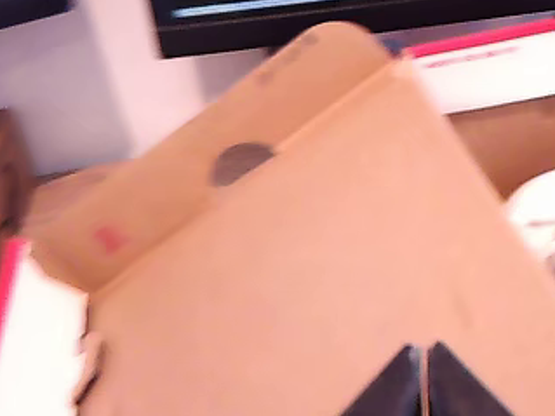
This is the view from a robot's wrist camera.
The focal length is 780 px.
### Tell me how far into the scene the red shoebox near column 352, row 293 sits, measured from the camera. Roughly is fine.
0.27 m

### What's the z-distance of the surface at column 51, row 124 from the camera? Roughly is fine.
0.56 m

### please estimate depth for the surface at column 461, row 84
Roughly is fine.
0.39 m

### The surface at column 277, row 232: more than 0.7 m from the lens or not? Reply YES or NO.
NO

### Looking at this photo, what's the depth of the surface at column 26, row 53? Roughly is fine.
0.53 m

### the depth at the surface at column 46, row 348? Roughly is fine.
0.36 m

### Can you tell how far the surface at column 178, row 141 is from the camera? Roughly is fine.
0.42 m

